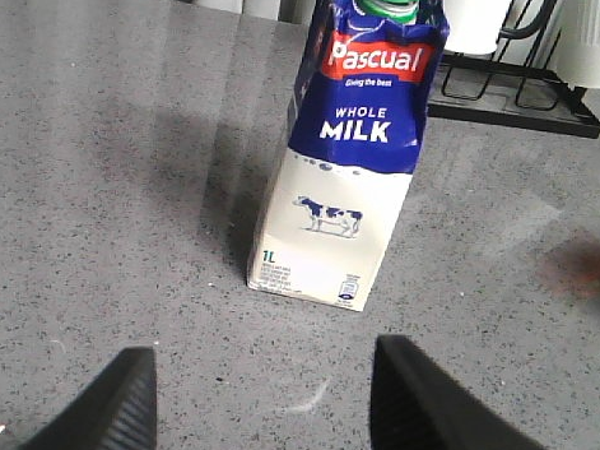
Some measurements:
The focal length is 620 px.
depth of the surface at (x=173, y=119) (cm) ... 52.3
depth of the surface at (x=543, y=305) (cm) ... 43.8
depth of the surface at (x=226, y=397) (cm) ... 32.3
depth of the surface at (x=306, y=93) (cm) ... 30.1
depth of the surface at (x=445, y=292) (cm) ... 42.6
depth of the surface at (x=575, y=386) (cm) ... 38.5
